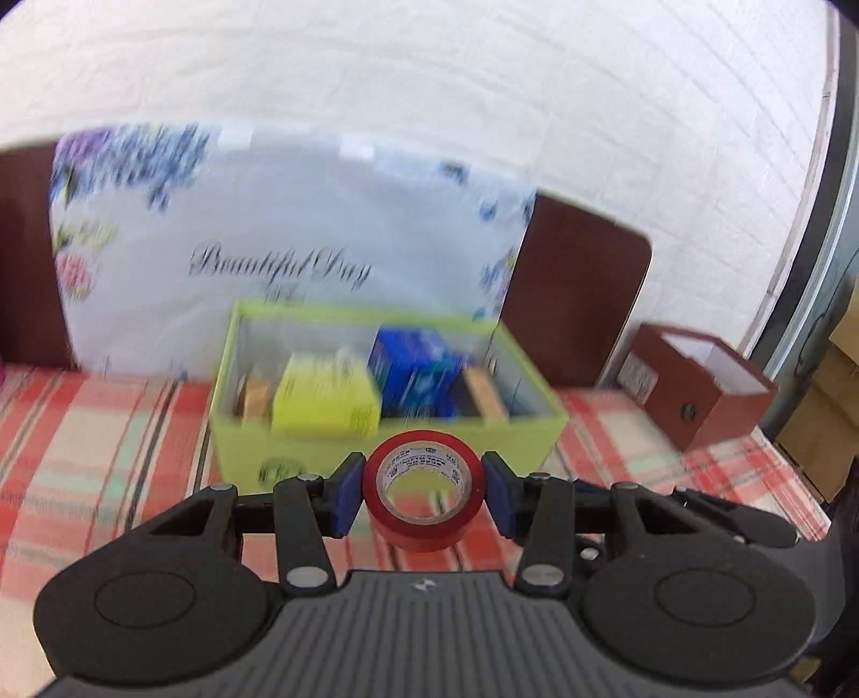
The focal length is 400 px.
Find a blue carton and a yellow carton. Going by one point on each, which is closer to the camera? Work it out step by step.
Blue carton: at (414, 371), depth ≈ 32.2 cm
Yellow carton: at (322, 403), depth ≈ 23.4 cm
Depths: 23.4 < 32.2
Answer: yellow carton
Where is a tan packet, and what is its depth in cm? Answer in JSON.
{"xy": [483, 398], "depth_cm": 33.4}
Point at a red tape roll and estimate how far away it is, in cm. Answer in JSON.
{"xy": [424, 492], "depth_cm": 32.9}
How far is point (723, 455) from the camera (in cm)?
48.5
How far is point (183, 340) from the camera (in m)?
0.351
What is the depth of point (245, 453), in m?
0.250
